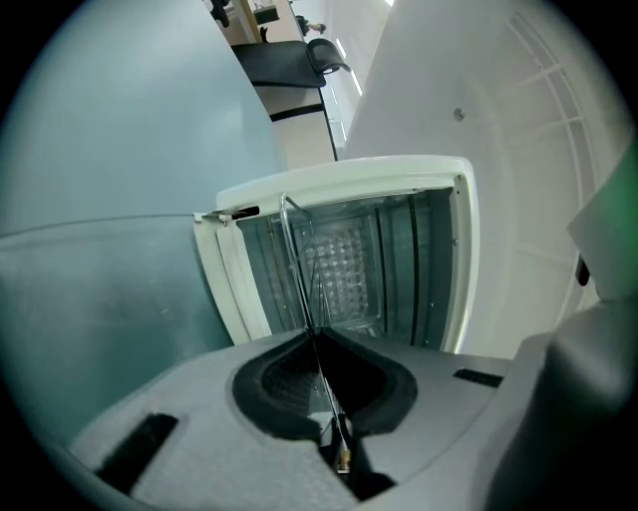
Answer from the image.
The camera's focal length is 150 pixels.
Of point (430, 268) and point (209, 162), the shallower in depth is point (209, 162).
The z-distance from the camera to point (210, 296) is 118 millimeters.
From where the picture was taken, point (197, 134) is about 112 millimeters away.
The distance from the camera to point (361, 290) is 379 millimeters.
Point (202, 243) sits 97 millimeters from the camera.
